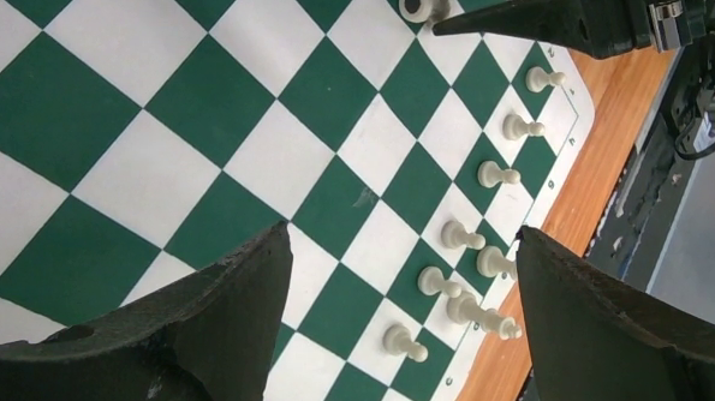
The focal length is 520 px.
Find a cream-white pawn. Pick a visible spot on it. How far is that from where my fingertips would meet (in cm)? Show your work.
Where the fingertips would meet: pixel (403, 236), depth: about 14.9 cm
Cream-white pawn: pixel (493, 175), depth: about 30.3 cm
Ahead = object depth - fingertip depth = 30.3 - 14.9 = 15.4 cm
Right of the fingertips: about 5.1 cm
Down from the fingertips: about -1.7 cm
Straight-line distance = sqrt(ahead^2 + right^2 + down^2) = sqrt(15.4^2 + 5.1^2 + (-1.7)^2) = 16.3 cm
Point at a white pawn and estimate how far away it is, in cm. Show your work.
Pixel: (400, 345)
Edge pixels: (387, 329), (417, 362)
Apparent size = sqrt((417 - 387)^2 + (362 - 329)^2) = 45 px
True size: about 2.3 cm
Depth = focal length * true size / apparent size = 520 * 2.3 / 45 = 26.6 cm
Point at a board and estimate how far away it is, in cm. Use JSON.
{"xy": [171, 85], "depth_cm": 18.8}
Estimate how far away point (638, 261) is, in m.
0.468
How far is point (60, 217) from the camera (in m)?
0.170
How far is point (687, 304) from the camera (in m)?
0.570
